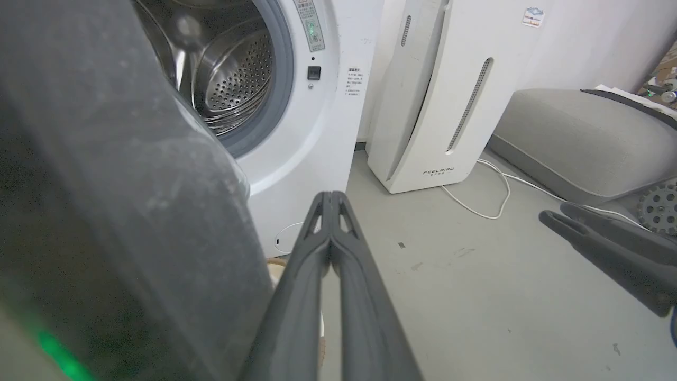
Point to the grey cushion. (571, 137)
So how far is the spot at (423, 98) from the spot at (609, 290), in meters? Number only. 0.847
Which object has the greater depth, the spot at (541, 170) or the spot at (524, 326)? spot at (541, 170)
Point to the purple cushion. not in the image
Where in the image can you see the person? not in frame
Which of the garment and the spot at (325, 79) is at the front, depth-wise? can't see any garment
